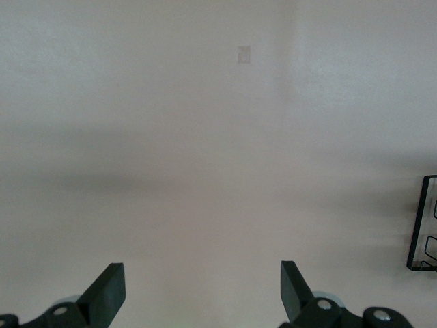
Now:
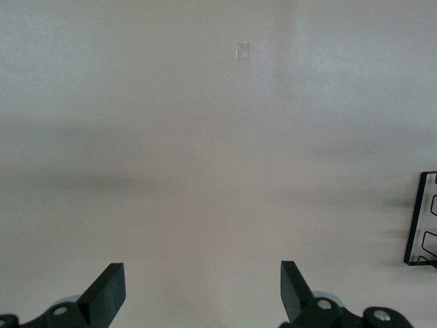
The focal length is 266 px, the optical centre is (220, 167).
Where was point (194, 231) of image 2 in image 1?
[194, 231]
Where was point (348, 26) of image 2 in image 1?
[349, 29]
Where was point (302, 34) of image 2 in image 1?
[302, 37]
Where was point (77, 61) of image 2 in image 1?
[83, 64]
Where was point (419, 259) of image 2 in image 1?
[422, 264]
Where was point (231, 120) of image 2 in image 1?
[231, 122]
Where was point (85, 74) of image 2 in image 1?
[90, 77]
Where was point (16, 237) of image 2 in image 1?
[22, 233]
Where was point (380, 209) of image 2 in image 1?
[382, 212]
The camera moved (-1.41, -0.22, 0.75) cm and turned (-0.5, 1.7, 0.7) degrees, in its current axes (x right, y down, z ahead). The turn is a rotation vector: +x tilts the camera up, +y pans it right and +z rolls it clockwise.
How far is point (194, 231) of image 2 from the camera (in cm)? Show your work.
Same point in image 1: (194, 231)
Lens distortion: small
With the camera's turn undone = (194, 231) rotated by (0.5, -1.7, -0.7) degrees = (187, 229)
Shift in x = 187 − 194 = -7 px, too small to triangulate
Estimated depth ≈ 55.3 cm
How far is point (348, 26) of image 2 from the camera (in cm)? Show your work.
Same point in image 1: (349, 29)
Lens distortion: small
With the camera's turn undone = (349, 29) rotated by (0.5, -1.7, -0.7) degrees = (338, 26)
Shift in x = 338 − 348 = -10 px
Pixels from centre = 338 − 220 = 118 px
Depth = (focal length × move right − pixels from centre × move ahead) ÷ shift = (266 × (-1.41) − 118 × 0.75) ÷ (-10) = (-375.06 − 88.5) ÷ (-10) = -463.56 ÷ (-10) = 46.4 cm
